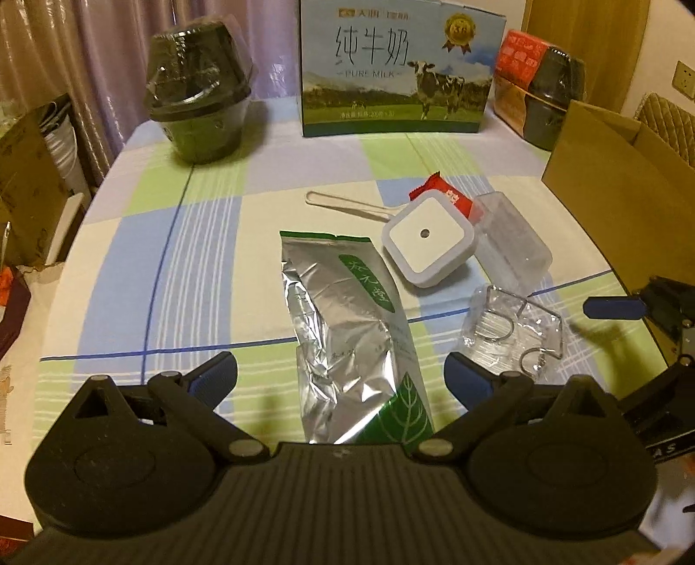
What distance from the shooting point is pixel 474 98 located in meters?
0.392

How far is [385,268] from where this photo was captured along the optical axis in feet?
0.814

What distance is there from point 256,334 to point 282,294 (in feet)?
0.128

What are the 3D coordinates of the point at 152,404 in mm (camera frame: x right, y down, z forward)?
(-56, 38, 79)

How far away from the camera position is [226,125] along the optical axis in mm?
331

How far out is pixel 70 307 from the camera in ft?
0.750

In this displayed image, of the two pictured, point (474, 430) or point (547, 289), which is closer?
point (474, 430)

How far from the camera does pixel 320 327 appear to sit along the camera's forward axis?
0.649 feet

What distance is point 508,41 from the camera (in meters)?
0.385

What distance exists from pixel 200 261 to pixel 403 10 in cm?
35.8

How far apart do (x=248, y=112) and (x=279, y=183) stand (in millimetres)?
220

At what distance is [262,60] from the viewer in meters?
1.078

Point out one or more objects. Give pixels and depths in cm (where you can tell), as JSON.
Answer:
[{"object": "open cardboard box", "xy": [608, 191], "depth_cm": 26.1}, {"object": "red candy wrapper", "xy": [451, 192]}, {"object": "white square night light", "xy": [426, 241], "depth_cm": 24.1}, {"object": "table", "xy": [130, 270], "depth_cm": 26.0}, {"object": "wrapped dark pot", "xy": [200, 109], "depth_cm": 28.8}, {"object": "silver foil pouch", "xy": [348, 322], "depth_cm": 19.0}]

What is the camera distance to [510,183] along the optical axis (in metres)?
0.363

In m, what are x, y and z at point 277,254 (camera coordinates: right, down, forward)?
(-0.055, -0.018, 0.277)

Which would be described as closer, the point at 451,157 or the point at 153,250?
the point at 153,250

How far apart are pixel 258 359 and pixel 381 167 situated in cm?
25.8

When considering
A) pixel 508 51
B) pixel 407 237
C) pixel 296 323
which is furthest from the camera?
pixel 508 51
